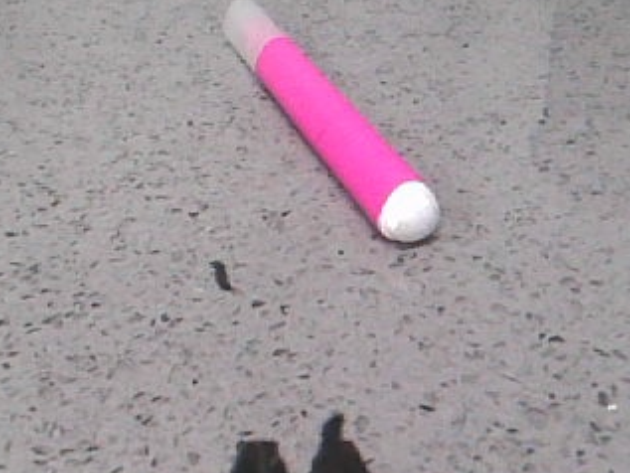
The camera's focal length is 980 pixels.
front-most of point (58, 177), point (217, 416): point (217, 416)
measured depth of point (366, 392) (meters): 0.19
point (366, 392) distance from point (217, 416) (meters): 0.03
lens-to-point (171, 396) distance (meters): 0.19
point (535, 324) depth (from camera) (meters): 0.21
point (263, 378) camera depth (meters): 0.20
